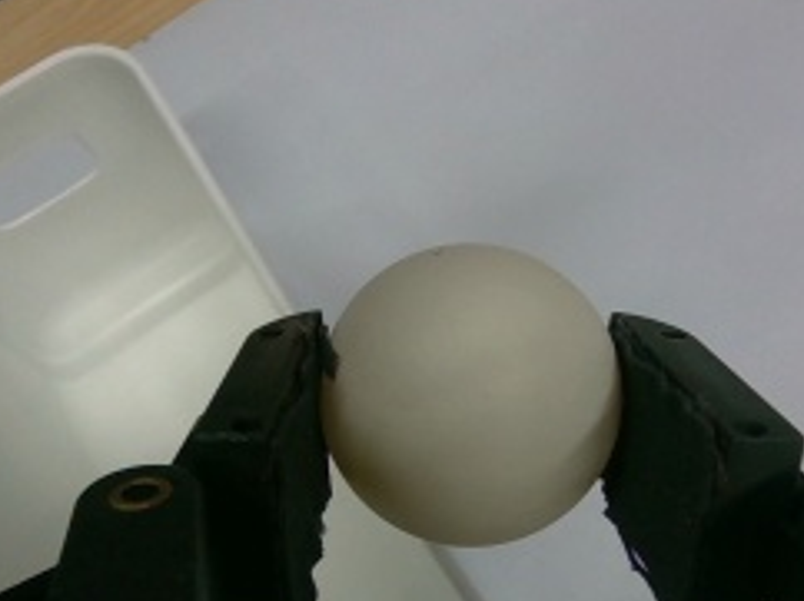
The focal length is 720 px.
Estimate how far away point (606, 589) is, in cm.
22.3
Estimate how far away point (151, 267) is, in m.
0.27
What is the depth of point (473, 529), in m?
0.09
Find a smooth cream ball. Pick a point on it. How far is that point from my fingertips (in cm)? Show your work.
Where the fingertips would meet: at (460, 397), depth ≈ 11.4 cm
Smooth cream ball: at (470, 396), depth ≈ 8.7 cm
Forward = object depth − fingertip depth = 8.7 − 11.4 = -2.7 cm
Right of the fingertips ≈ -0.1 cm
Down from the fingertips ≈ -0.2 cm
Distance = √(forward² + right² + down²) = √((-2.7)² + (-0.1)² + (-0.2)²) = 2.7 cm
